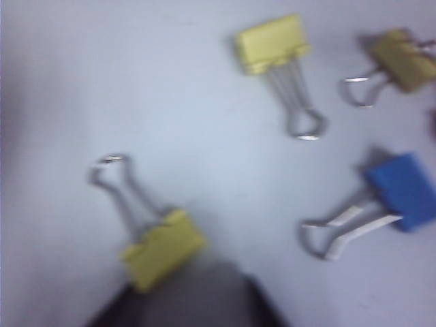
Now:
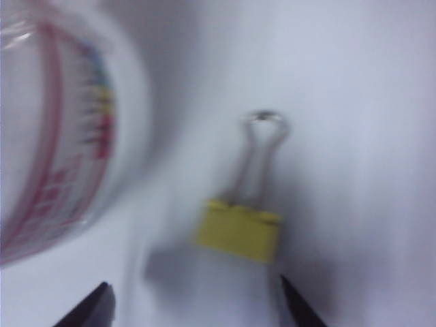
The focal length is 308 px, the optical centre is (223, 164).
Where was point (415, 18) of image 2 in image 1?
[179, 31]
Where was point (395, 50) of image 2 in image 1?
[171, 58]
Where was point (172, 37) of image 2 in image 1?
out of view
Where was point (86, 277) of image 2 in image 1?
out of view
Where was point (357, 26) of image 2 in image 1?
[136, 45]
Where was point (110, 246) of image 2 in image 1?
out of view
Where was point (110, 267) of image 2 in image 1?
out of view
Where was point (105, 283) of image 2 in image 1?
on the gripper
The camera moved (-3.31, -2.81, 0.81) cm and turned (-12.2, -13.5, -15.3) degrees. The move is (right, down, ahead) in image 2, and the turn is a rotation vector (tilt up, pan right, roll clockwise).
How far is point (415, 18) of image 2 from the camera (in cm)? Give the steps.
In image 1: (179, 31)
Lens distortion: small
Without the rotation = (179, 31) rotated by (12.2, 13.5, 15.3) degrees = (302, -55)
Shift in x = 302 - 415 = -113 px
Pixels from centre = 302 - 223 = 79 px
Depth = (focal length * move right - pixels from centre * move ahead) / shift = (308 * (-3.31) - 79 * 0.81) / (-113) = (-1019.48 - 63.99) / (-113) = -1083.47 / (-113) = 9.6 cm
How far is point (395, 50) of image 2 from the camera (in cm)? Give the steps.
In image 1: (171, 58)
Lens distortion: small
Without the rotation = (171, 58) rotated by (12.2, 13.5, 15.3) degrees = (284, -23)
Shift in x = 284 - 395 = -111 px
Pixels from centre = 284 - 223 = 61 px
Depth = (focal length * move right - pixels from centre * move ahead) / shift = (308 * (-3.31) - 61 * 0.81) / (-111) = (-1019.48 - 49.41) / (-111) = -1068.89 / (-111) = 9.6 cm
